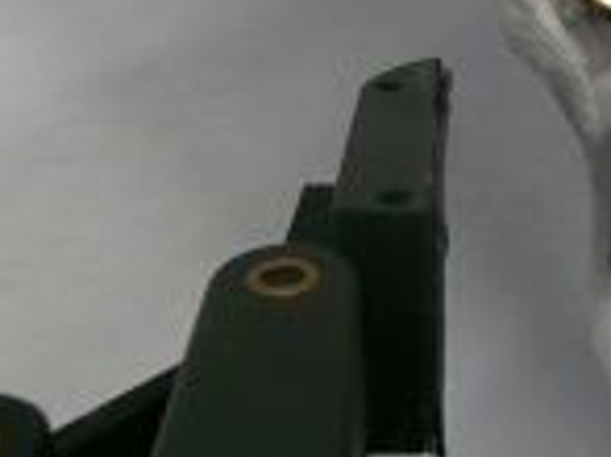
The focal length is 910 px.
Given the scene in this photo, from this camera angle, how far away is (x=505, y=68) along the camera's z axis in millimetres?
139

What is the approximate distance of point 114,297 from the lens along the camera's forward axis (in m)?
0.119

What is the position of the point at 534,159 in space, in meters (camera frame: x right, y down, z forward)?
(0.036, -0.011, 0.138)

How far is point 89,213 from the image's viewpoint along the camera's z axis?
0.120 metres

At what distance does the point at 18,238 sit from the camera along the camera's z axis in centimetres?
11.8

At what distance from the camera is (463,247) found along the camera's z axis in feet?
0.432

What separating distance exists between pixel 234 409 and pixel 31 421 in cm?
1.4

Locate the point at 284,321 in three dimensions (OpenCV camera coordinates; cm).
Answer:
(-0.1, 0.7, 6.7)

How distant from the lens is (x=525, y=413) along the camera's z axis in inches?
5.11

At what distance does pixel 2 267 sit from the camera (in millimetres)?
117

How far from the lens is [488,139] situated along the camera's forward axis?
0.446 ft

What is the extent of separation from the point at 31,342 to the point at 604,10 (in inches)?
3.07

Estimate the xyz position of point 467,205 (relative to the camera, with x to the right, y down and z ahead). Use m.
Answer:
(0.024, -0.003, 0.133)

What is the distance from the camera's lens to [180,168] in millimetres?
124

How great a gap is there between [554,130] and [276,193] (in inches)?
1.83

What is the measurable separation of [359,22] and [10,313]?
0.201 feet
